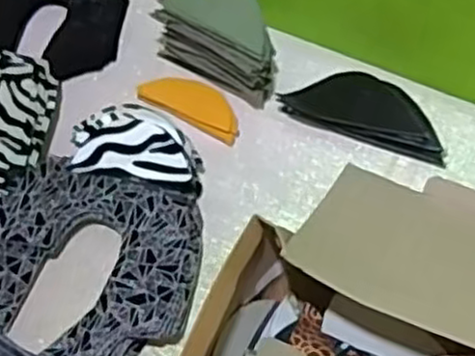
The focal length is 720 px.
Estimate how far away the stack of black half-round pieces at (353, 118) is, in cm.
71.1
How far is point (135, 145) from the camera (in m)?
0.651
